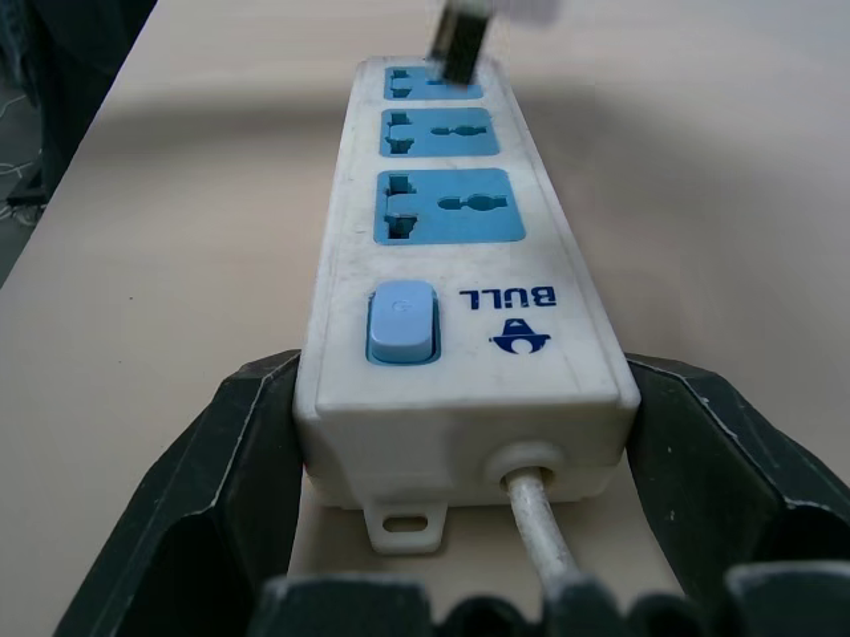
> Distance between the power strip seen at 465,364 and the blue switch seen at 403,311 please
approximately 1.4 centimeters
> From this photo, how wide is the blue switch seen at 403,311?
approximately 1.1 centimeters
